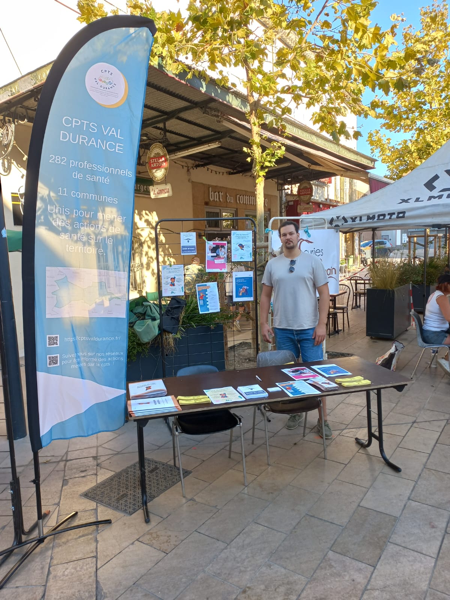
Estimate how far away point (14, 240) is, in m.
3.98
